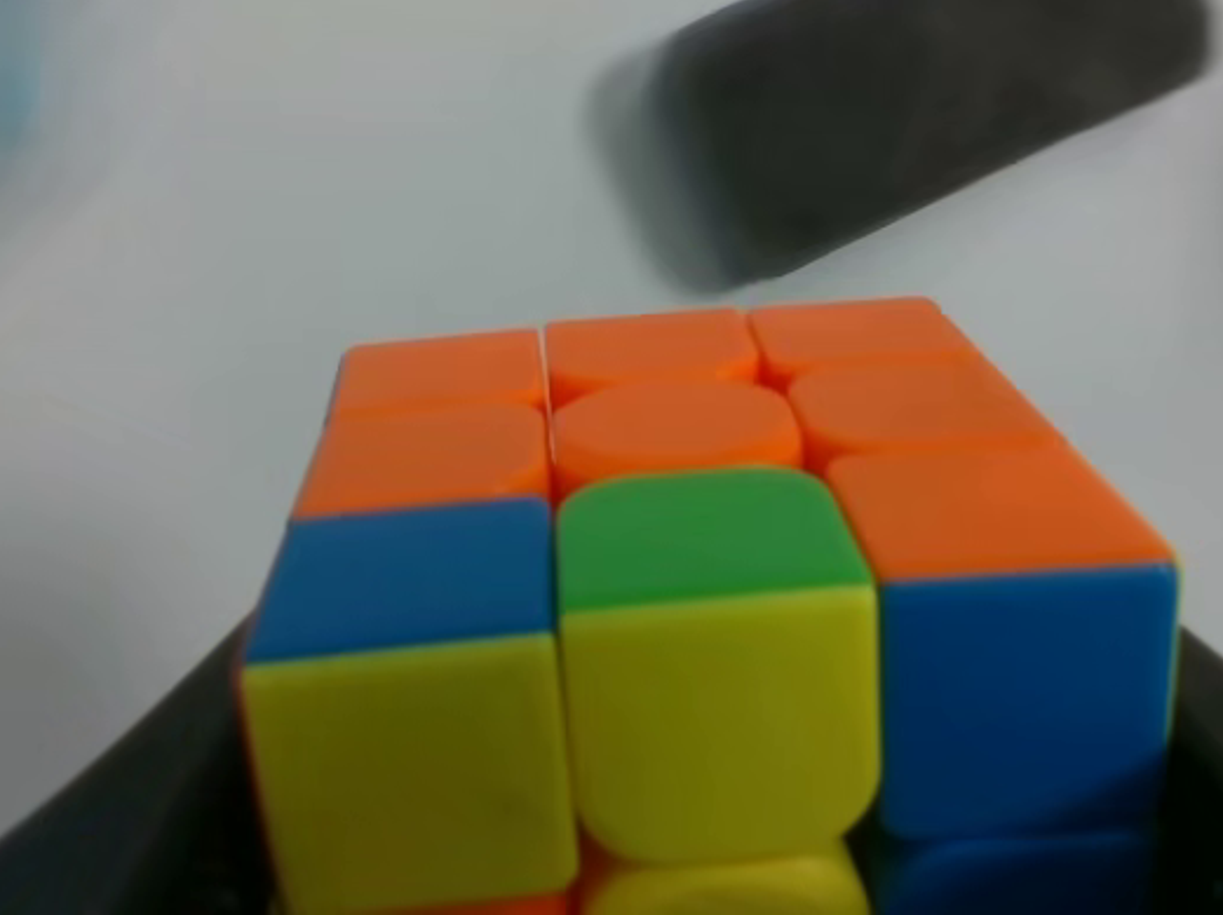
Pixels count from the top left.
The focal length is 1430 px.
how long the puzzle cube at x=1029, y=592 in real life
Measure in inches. It comes to about 1.0 in.
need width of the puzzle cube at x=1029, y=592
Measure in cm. Close to 1.7 cm.
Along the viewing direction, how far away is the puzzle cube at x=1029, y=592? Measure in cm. I'd say 8.2 cm.
